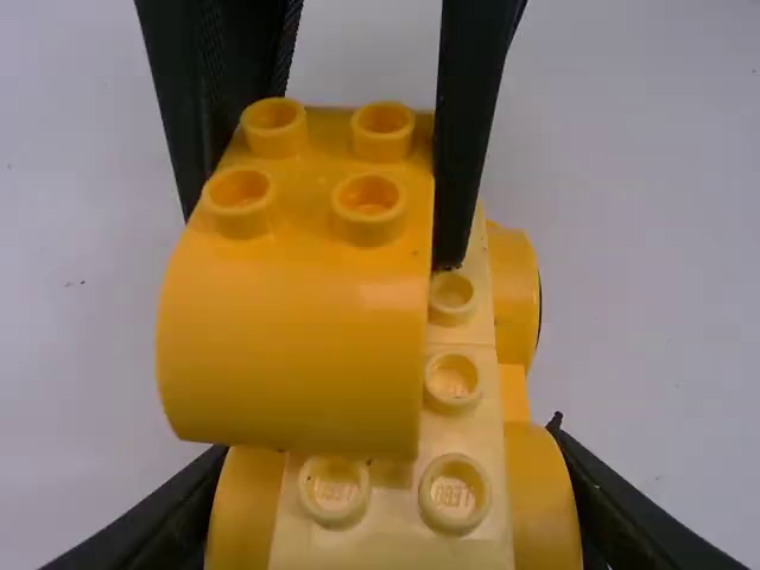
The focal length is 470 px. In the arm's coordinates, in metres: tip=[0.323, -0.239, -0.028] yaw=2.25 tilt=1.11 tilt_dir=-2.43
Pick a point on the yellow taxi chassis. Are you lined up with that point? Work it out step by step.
Yellow taxi chassis: pixel (392, 539)
Spot straight below the gripper: (392, 457)
Offset right in the image ≈ 0.001 m
Offset up in the image ≈ -0.019 m
Image right, in the arm's axes = (cos(yaw), sin(yaw)) = (cos(2.25), sin(2.25)) = (-0.628, 0.778)
Image up, in the arm's axes = (-sin(yaw), cos(yaw)) = (-0.778, -0.628)
Move = offset right * image right + offset up * image up = 0.001 * (-0.628, 0.778) + (-0.019) * (-0.778, -0.628) = (0.014, 0.013) m
New position = tip + move = (0.323, -0.239) + (0.014, 0.013) = (0.337, -0.226) m
Length of the move = sqrt(0.014^2 + 0.013^2) = 0.019 m
Lined up (within 0.02 m)? 0.019 < 0.02, so yes
